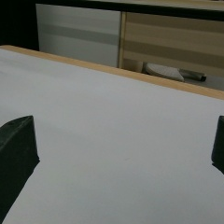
| point (201, 69) depth beyond point (104, 95) | 985 millimetres |
| point (107, 62) range from camera | 1596 millimetres |
| closest between point (175, 137) and point (117, 204) | point (117, 204) |
| nearest to cam (point (140, 208)|point (45, 128)) | point (140, 208) |
| 3D distance between point (104, 95) and point (140, 208) | 216 millimetres |
